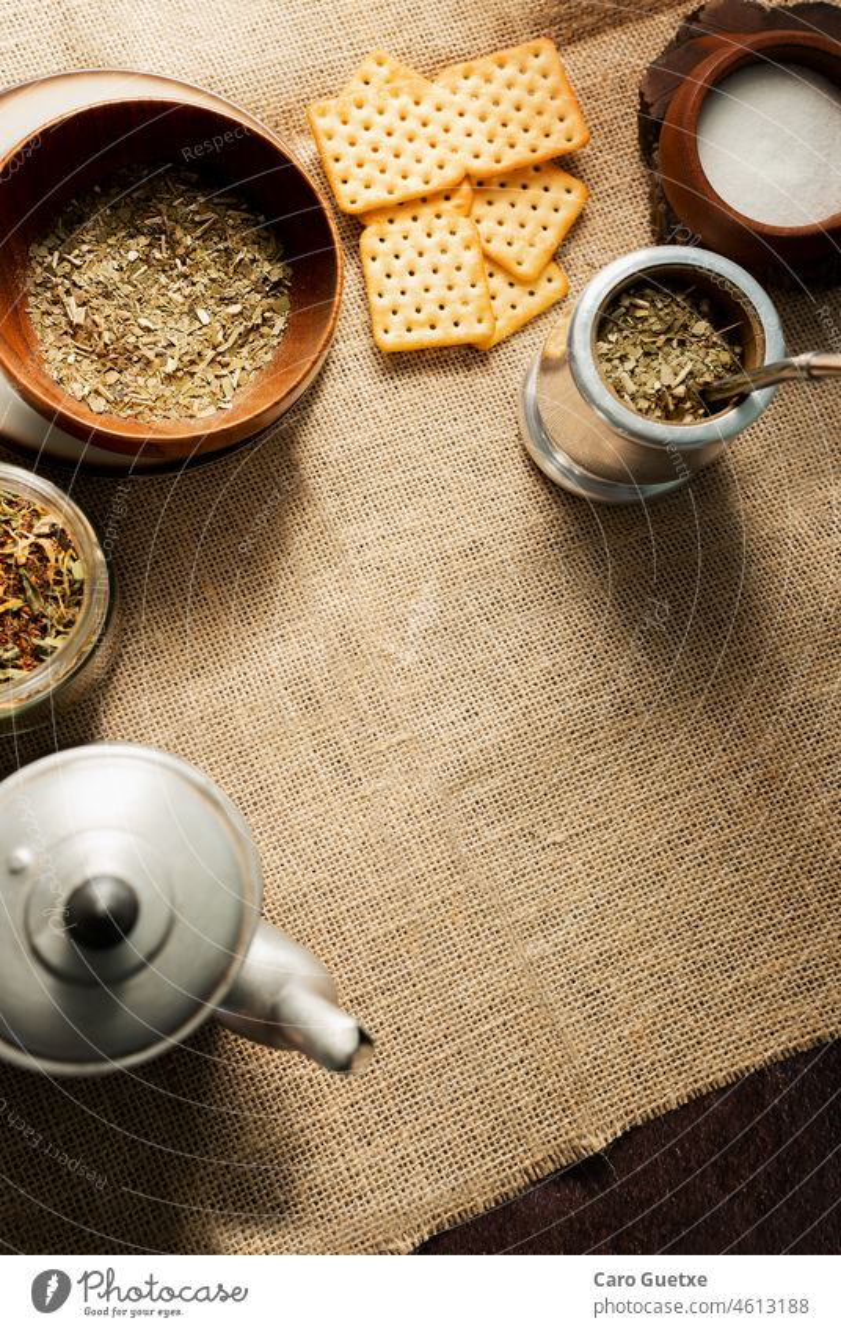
Input: please estimate depth for the teapot spout
Give it in centimeters. Roughly is fine.
Output: 52
Input: I want to know how far the stack of crackers at x=457, y=190 is from the teapot spout at x=292, y=1004. Give it in centimeters. Roughly is fine.
Output: 31
Input: Width of the square cracker at x=389, y=143 greater than 3 cm? (yes/no)
Output: Yes
Input: Teleop here, how wide is the stack of crackers so I can set the jaws in centimeters? Roughly is fine.
Output: 11
